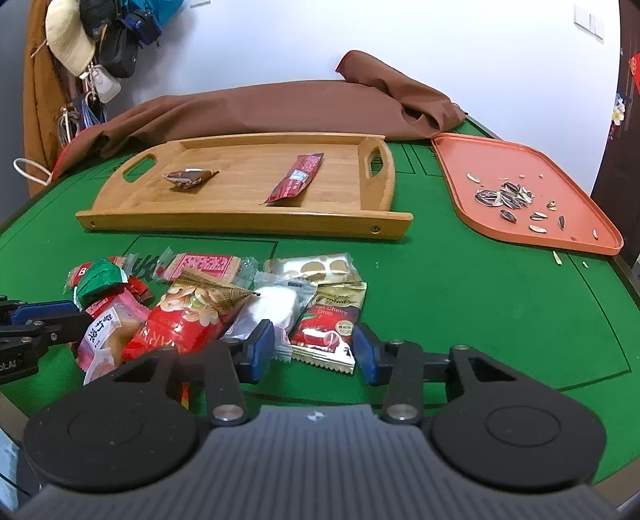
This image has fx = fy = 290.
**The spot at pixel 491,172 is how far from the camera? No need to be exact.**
Approximately 0.39 m.

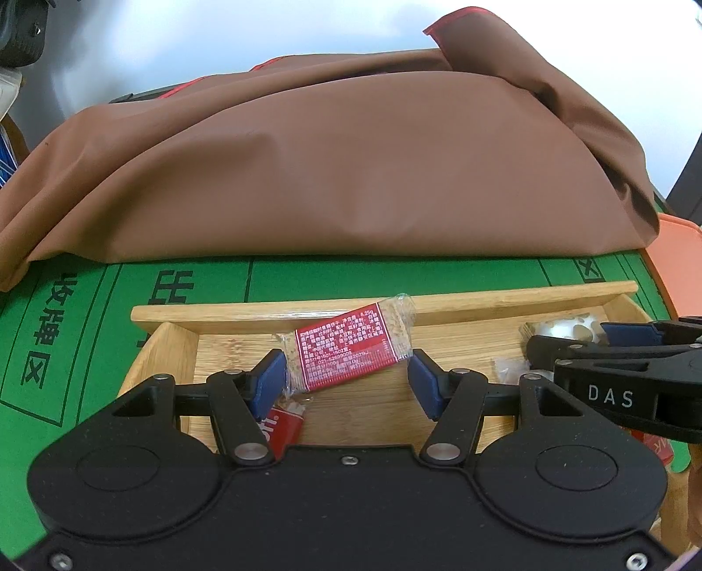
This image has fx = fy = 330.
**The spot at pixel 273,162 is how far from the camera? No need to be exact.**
Approximately 0.20 m.

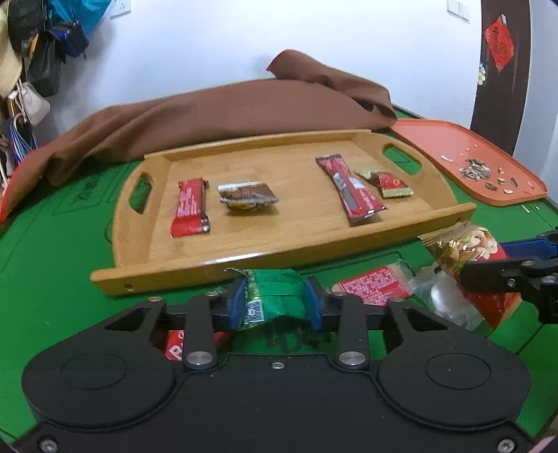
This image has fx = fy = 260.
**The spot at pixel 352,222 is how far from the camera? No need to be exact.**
Approximately 0.24 m.

